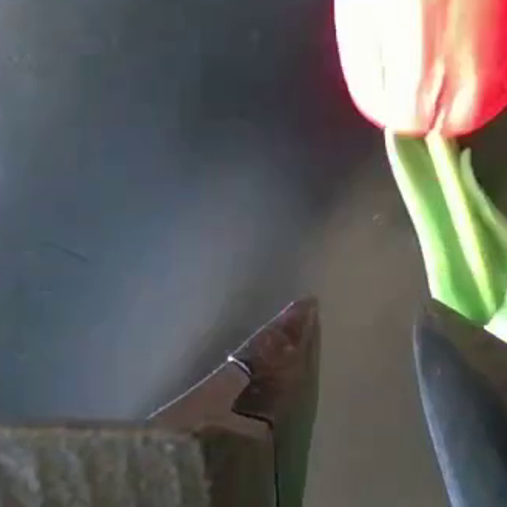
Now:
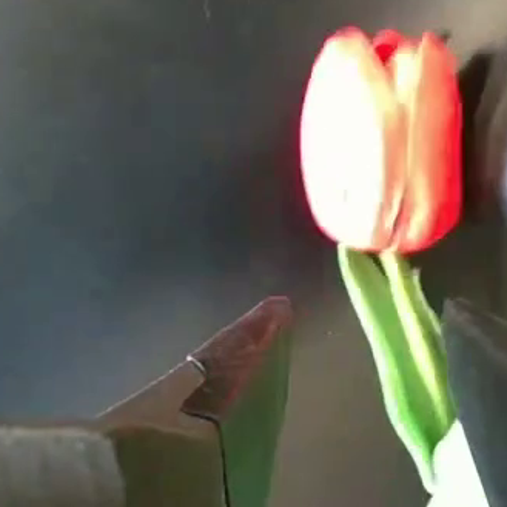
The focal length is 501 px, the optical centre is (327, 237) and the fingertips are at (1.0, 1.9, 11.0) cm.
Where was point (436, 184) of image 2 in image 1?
[485, 56]
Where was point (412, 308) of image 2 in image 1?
[461, 194]
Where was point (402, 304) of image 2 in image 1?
[454, 190]
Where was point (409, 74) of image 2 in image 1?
out of view
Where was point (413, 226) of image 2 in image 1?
[457, 107]
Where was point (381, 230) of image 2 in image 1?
[421, 113]
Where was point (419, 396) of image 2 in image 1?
[466, 283]
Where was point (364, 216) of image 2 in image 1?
[406, 96]
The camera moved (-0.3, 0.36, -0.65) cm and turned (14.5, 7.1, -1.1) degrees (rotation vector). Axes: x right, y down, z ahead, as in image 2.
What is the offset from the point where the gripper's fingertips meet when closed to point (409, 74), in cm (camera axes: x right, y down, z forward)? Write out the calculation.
In image 1: out of view, so can't triangulate
Depth ≈ 9.7 cm
Right of the camera = (x − centre x) × depth / focal length = (409 − 327) × 9.7 / 501 = 1.6 cm
Down from the camera = (y − centre y) × depth / focal length = (74 − 237) × 9.7 / 501 = -3.2 cm
From the fingertips = (right, down, depth) − fingertips = (1.6, -3.2, 9.7) − (1.0, 1.9, 11.0) = (0.6, -5.1, -1.3) cm
If I closed now, would that point be between the fingertips? no
